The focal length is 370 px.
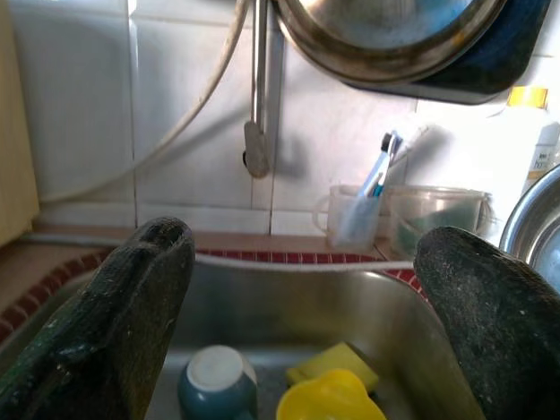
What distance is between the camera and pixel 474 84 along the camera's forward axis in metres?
0.45

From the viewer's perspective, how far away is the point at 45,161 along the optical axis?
47.1 cm

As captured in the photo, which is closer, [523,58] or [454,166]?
[523,58]

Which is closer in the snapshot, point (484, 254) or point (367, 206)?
point (484, 254)

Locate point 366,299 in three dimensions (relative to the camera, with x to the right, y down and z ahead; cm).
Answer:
(10.9, 11.4, 45.4)

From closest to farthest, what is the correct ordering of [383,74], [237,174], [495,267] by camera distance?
[495,267] < [383,74] < [237,174]

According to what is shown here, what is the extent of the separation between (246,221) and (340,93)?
0.723 ft

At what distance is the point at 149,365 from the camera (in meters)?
0.07

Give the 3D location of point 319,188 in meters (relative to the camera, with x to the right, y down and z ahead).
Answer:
(0.057, -0.031, 0.517)

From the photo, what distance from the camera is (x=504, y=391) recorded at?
67 mm

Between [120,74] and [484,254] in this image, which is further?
[120,74]

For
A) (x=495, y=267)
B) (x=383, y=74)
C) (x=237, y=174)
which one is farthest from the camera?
(x=237, y=174)

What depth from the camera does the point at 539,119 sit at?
0.42 metres

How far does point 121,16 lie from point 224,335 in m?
0.42

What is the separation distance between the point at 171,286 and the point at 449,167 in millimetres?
523

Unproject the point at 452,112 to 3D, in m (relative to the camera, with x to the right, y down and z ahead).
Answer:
(0.244, -0.138, 0.502)

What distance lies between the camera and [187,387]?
0.34 meters

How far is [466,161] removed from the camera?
49.6 centimetres

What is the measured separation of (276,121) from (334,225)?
160mm

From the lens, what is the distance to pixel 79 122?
1.520 feet

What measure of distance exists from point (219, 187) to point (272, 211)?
8.4cm

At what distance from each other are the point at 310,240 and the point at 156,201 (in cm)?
22.3

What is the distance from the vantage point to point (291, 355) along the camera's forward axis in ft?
1.53
